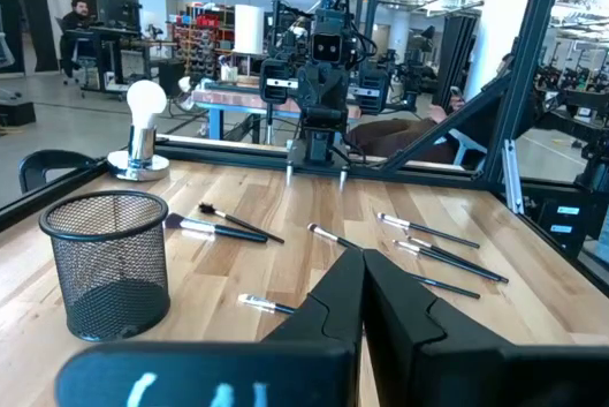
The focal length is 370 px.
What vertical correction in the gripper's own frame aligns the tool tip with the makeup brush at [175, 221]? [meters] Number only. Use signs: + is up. -0.136
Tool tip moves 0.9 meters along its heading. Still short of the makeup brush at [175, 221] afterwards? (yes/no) no
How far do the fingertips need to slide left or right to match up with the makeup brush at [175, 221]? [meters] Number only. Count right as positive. -0.222
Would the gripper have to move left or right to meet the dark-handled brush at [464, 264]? right
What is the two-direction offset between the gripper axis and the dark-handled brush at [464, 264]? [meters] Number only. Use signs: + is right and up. [0.156, -0.178]
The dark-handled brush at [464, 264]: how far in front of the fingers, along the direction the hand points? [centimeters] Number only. 32.4
